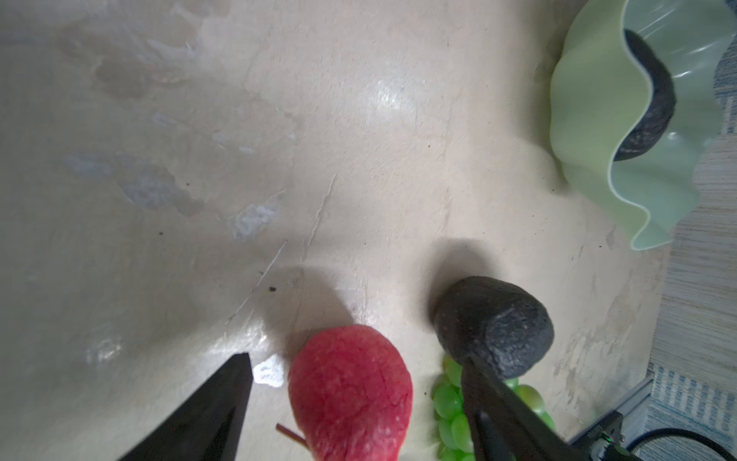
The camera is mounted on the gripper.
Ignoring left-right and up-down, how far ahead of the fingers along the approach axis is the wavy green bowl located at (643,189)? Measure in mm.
Around 172 millimetres.
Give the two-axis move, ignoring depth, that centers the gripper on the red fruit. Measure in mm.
Left 1 millimetre, down 9 millimetres.
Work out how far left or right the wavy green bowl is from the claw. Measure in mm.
Right 283 millimetres.
